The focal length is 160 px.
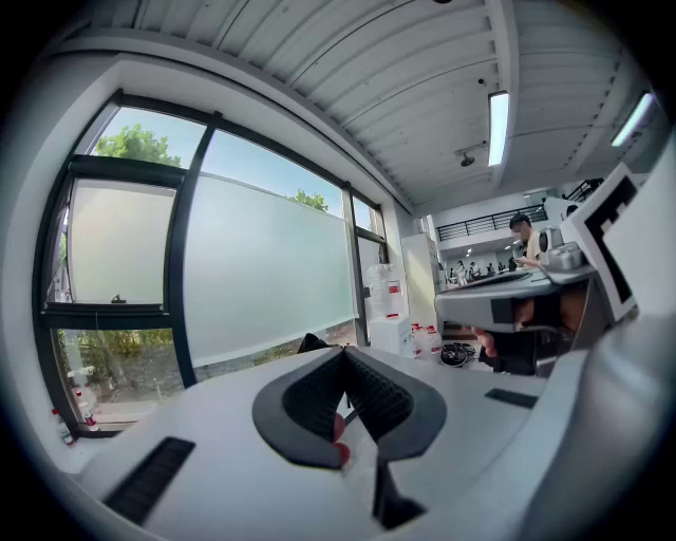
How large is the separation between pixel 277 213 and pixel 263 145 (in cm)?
70.0

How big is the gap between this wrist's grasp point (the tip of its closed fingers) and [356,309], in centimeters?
177.9

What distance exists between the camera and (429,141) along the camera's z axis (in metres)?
1.562

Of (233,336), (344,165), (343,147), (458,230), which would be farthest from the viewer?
(458,230)

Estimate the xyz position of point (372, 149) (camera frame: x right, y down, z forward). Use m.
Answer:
(0.434, -1.577, 1.790)

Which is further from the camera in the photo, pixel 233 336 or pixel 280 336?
pixel 280 336

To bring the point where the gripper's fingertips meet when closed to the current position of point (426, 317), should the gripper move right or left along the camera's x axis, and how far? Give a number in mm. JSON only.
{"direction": "right", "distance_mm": 1246}

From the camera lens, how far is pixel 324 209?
1.735 metres

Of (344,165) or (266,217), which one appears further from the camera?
(344,165)

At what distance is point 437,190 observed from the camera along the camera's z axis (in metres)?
2.704

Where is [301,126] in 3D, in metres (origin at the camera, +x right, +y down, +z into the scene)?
(-0.337, -1.282, 1.127)

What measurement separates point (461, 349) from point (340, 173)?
111.23 inches

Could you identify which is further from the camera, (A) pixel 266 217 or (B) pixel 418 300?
(B) pixel 418 300

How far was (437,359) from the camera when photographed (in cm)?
171.9

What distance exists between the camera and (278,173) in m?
1.320

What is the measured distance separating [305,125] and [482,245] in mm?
6043

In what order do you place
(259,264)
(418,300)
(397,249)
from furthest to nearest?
1. (397,249)
2. (418,300)
3. (259,264)

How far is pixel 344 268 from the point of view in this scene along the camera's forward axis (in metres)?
1.838

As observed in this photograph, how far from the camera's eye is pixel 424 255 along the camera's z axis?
2175mm

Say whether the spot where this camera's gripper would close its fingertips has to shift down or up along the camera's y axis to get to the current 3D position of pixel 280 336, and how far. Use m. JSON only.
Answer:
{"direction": "down", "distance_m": 0.463}

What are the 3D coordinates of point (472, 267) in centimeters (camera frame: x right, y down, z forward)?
(468.4, -4.7, 465.9)

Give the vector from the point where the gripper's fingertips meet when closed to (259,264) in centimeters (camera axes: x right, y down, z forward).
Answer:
(-59.3, -8.6, 98.8)

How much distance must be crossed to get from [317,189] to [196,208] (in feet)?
4.044

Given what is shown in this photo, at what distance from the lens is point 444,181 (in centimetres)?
237.9

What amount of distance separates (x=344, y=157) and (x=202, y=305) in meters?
1.903

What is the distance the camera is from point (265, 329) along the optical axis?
1.053 m

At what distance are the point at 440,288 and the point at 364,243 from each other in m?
1.592
